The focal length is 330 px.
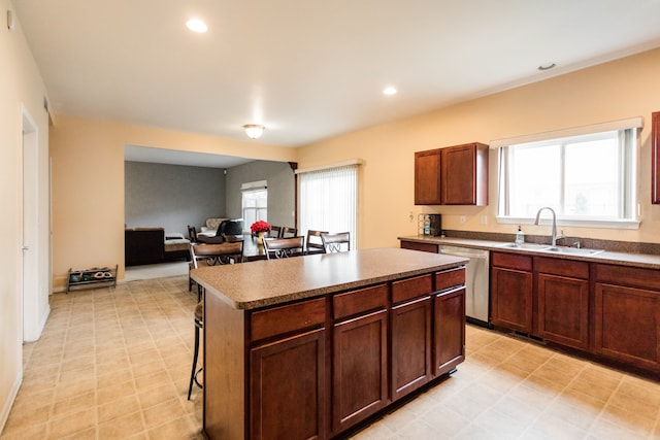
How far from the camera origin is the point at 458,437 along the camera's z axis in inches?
71.5

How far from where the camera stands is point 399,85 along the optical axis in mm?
3586

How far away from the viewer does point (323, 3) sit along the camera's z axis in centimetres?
220

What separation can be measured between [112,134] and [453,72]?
16.6ft

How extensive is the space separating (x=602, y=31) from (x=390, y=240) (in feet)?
10.9

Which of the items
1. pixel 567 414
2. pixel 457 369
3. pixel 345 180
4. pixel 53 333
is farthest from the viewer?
pixel 345 180

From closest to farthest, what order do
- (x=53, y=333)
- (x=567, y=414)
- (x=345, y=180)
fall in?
(x=567, y=414), (x=53, y=333), (x=345, y=180)

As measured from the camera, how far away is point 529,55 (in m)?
2.89

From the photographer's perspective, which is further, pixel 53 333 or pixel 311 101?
pixel 311 101

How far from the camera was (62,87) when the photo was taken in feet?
12.1

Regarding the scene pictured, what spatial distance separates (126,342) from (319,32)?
326 cm

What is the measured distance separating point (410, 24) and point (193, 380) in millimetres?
3003

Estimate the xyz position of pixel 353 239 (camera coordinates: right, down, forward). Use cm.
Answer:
(41, 35, 577)

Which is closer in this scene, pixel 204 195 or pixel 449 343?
pixel 449 343

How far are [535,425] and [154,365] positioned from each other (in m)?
2.73

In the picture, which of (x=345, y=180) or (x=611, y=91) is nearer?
(x=611, y=91)

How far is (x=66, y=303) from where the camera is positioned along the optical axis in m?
4.27

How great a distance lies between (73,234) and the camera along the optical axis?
4.94 metres

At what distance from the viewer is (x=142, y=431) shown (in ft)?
6.10

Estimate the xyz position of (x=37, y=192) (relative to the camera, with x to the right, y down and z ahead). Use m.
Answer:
(-2.85, -0.27, 3.18)

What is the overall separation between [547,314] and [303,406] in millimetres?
2480

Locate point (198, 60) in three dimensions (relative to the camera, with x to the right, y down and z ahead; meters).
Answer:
(-1.22, -1.49, 3.03)

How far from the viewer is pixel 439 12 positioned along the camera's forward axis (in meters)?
2.29
